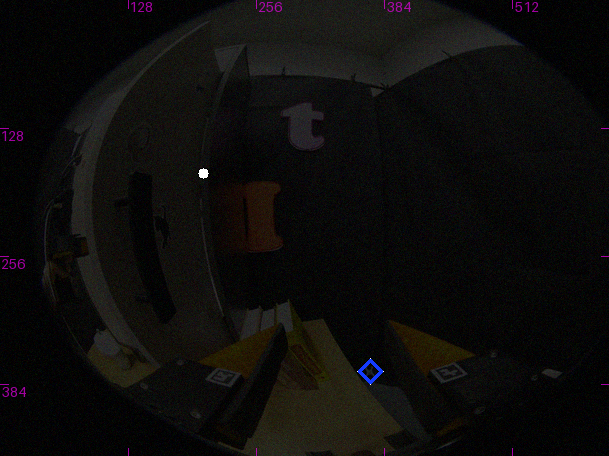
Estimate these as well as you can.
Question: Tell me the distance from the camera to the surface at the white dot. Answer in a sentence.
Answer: Measured from the camera, the surface at the white dot is 161 mm away.

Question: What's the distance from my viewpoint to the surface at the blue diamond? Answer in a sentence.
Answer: The surface at the blue diamond has a depth from the camera of 464 mm.

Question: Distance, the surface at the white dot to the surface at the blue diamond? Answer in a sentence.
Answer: Between the surface at the white dot and the surface at the blue diamond, the distance is 704 mm.

